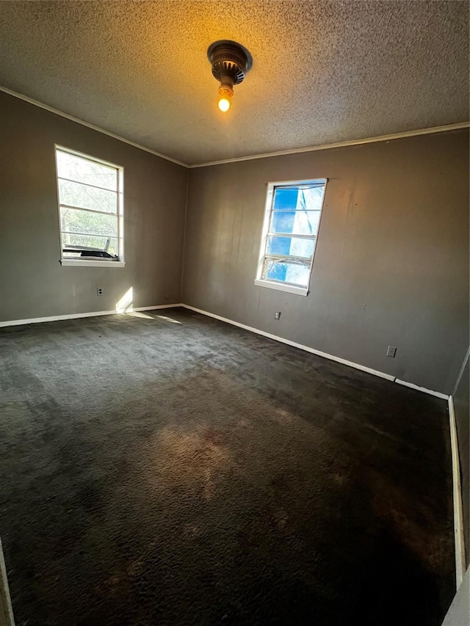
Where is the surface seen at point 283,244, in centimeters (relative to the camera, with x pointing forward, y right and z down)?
(375, 74, -105)

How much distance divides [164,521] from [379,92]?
336 centimetres

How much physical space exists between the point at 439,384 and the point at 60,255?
4.98 m

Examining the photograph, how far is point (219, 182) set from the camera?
4.30 meters

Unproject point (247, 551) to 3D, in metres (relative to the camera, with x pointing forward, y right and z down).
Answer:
(1.06, 0.06, 1.03)

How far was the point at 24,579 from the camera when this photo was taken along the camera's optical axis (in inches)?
35.2

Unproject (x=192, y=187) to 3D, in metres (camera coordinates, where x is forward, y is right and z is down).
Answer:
(4.71, -0.81, -2.41)

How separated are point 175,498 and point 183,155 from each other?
184 inches

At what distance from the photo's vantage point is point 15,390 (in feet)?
6.37

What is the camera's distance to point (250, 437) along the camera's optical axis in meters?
1.74

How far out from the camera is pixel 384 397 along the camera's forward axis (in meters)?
2.50

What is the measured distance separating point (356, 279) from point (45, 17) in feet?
11.6

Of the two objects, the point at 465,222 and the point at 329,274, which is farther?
the point at 329,274

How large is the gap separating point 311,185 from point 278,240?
0.85m

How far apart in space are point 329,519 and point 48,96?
4.55 meters

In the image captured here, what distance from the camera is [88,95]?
2.61 m

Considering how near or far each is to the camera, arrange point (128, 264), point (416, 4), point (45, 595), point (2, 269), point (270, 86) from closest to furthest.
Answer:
point (45, 595)
point (416, 4)
point (270, 86)
point (2, 269)
point (128, 264)

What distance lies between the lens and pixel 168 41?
1760 millimetres

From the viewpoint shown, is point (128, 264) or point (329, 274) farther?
point (128, 264)

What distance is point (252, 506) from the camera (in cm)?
126

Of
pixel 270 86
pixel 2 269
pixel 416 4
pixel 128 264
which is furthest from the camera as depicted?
pixel 128 264

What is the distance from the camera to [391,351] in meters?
2.89

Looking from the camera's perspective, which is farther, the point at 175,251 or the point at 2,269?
the point at 175,251
